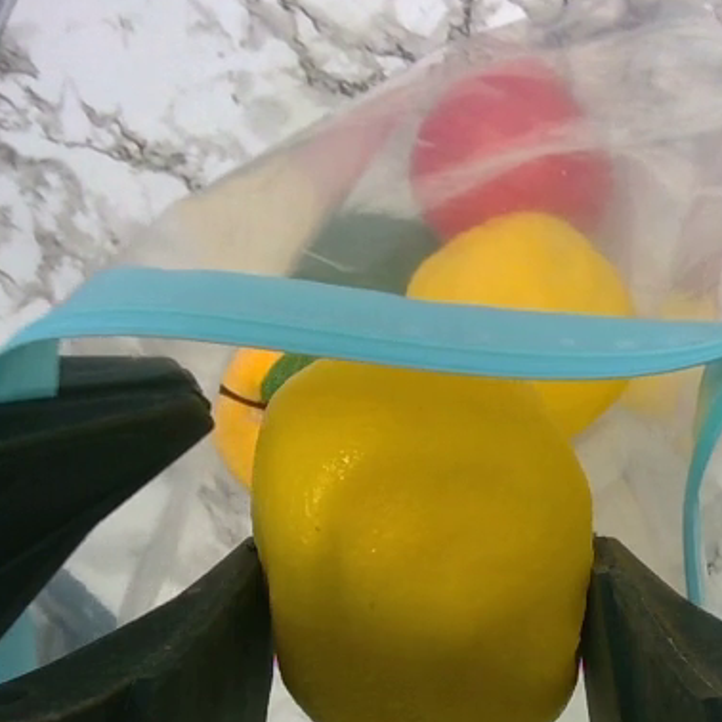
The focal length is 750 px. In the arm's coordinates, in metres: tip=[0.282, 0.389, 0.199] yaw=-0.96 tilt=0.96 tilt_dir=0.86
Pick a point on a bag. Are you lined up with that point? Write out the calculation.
Bag: pixel (623, 119)
Where the gripper would land if lowered straight down: (444, 556)
Gap right in the picture ≈ 0.014 m
Gap up in the picture ≈ 0.167 m
Picture right, in the arm's axes = (cos(yaw), sin(yaw)) = (cos(-0.96), sin(-0.96)) = (0.574, -0.819)
Picture up, in the arm's axes = (-sin(yaw), cos(yaw)) = (0.819, 0.574)
Move = gap right × picture right + gap up × picture up = 0.014 × (0.574, -0.819) + 0.167 × (0.819, 0.574) = (0.145, 0.084) m
Goal = tip + move = (0.282, 0.389) + (0.145, 0.084) = (0.427, 0.473) m
Length of the move = √(0.145² + 0.084²) = 0.168 m
Lined up (within 0.02 m)? 0.168 ≥ 0.02, so no
